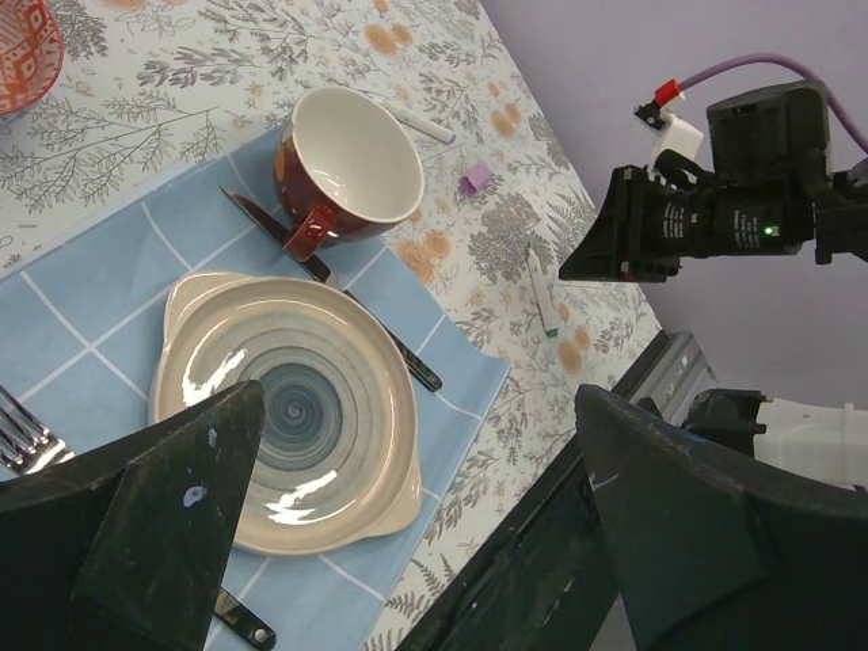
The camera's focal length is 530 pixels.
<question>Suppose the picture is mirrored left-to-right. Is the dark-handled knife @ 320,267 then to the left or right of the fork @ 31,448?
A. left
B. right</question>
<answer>A. left</answer>
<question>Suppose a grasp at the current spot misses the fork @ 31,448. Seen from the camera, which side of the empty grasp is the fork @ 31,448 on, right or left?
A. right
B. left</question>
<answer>B. left</answer>
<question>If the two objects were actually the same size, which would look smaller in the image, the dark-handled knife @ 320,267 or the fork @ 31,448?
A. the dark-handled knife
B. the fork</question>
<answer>A. the dark-handled knife</answer>
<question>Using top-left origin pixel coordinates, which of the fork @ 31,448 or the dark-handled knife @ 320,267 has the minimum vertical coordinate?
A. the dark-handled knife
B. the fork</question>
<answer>A. the dark-handled knife</answer>
